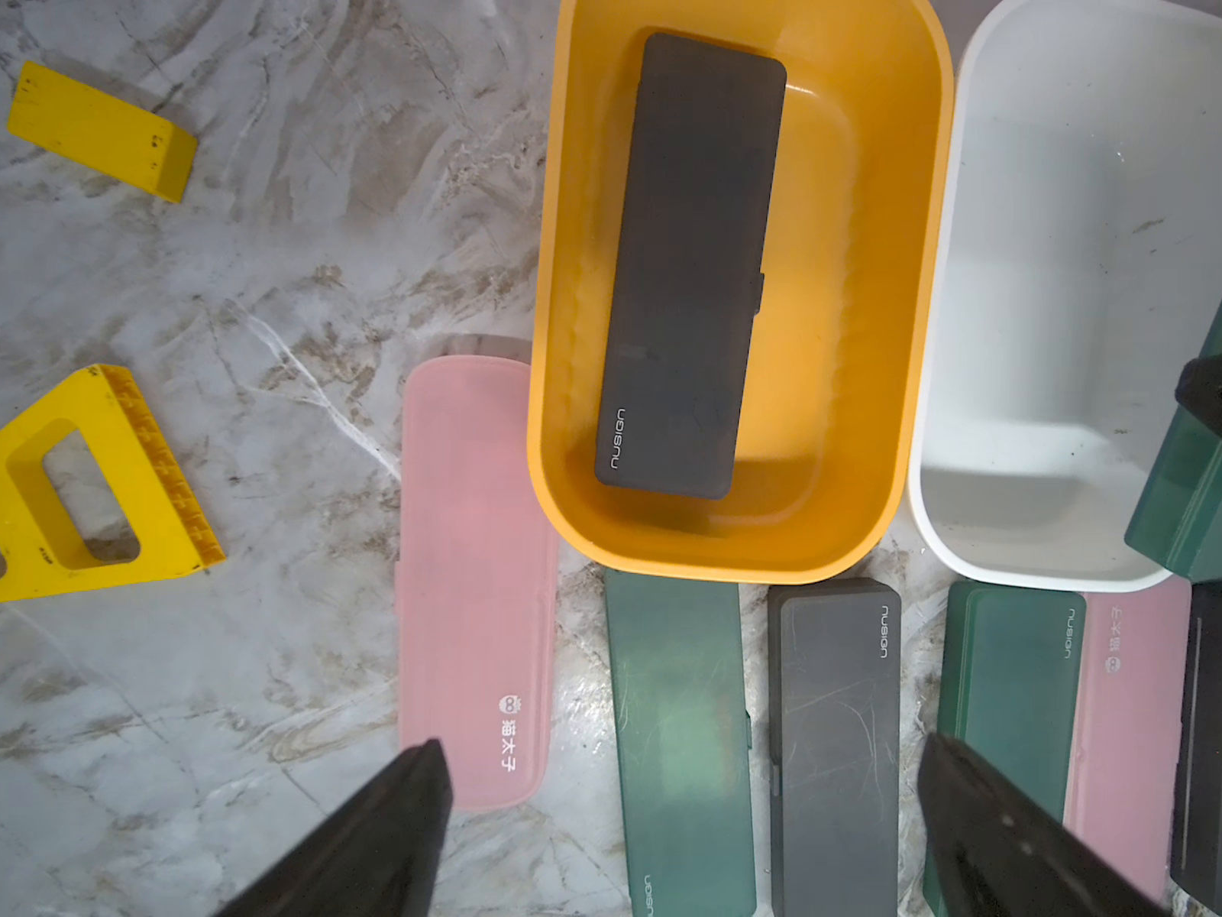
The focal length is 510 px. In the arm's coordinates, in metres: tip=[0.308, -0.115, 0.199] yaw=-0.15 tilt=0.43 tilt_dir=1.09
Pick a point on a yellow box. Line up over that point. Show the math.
Yellow box: at (140, 141)
Going straight down, the gripper lands at: (634, 553)
Offset right in the picture ~ -0.212 m
Offset up in the picture ~ 0.181 m
Picture right, in the arm's axes = (cos(yaw), sin(yaw)) = (cos(-0.15), sin(-0.15)) = (0.989, -0.149)
Picture up, in the arm's axes = (-sin(yaw), cos(yaw)) = (0.149, 0.989)
Move = offset right * picture right + offset up * picture up = -0.212 * (0.989, -0.149) + 0.181 * (0.149, 0.989) = (-0.183, 0.211) m
Goal = tip + move = (0.308, -0.115) + (-0.183, 0.211) = (0.125, 0.096) m
Distance to move = sqrt((-0.183)**2 + 0.211**2) = 0.279 m
Already lined up (within 0.02 m)? 0.279 >= 0.02, so no
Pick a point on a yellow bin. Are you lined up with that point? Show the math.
Yellow bin: at (807, 510)
Going straight down, the gripper lands at: (634, 553)
Offset right in the picture ~ 0.092 m
Offset up in the picture ~ 0.021 m
Picture right, in the arm's axes = (cos(yaw), sin(yaw)) = (cos(-0.15), sin(-0.15)) = (0.989, -0.149)
Picture up, in the arm's axes = (-sin(yaw), cos(yaw)) = (0.149, 0.989)
Move = offset right * picture right + offset up * picture up = 0.092 * (0.989, -0.149) + 0.021 * (0.149, 0.989) = (0.094, 0.007) m
Goal = tip + move = (0.308, -0.115) + (0.094, 0.007) = (0.402, -0.108) m
Distance to move = sqrt(0.094**2 + 0.007**2) = 0.094 m
Lined up (within 0.02 m)? 0.094 >= 0.02, so no
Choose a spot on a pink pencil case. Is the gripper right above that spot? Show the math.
Pink pencil case: at (481, 542)
Going straight down, the gripper lands at: (634, 553)
Offset right in the picture ~ -0.076 m
Offset up in the picture ~ 0.010 m
Picture right, in the arm's axes = (cos(yaw), sin(yaw)) = (cos(-0.15), sin(-0.15)) = (0.989, -0.149)
Picture up, in the arm's axes = (-sin(yaw), cos(yaw)) = (0.149, 0.989)
Move = offset right * picture right + offset up * picture up = -0.076 * (0.989, -0.149) + 0.010 * (0.149, 0.989) = (-0.074, 0.021) m
Goal = tip + move = (0.308, -0.115) + (-0.074, 0.021) = (0.234, -0.094) m
Distance to move = sqrt((-0.074)**2 + 0.021**2) = 0.077 m
Lined up (within 0.02 m)? 0.077 >= 0.02, so no
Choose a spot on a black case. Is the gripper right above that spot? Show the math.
Black case: at (710, 93)
Going straight down, the gripper lands at: (634, 553)
Offset right in the picture ~ 0.036 m
Offset up in the picture ~ 0.204 m
Picture right, in the arm's axes = (cos(yaw), sin(yaw)) = (cos(-0.15), sin(-0.15)) = (0.989, -0.149)
Picture up, in the arm's axes = (-sin(yaw), cos(yaw)) = (0.149, 0.989)
Move = offset right * picture right + offset up * picture up = 0.036 * (0.989, -0.149) + 0.204 * (0.149, 0.989) = (0.066, 0.196) m
Goal = tip + move = (0.308, -0.115) + (0.066, 0.196) = (0.374, 0.081) m
Distance to move = sqrt(0.066**2 + 0.196**2) = 0.207 m
Lined up (within 0.02 m)? 0.207 >= 0.02, so no
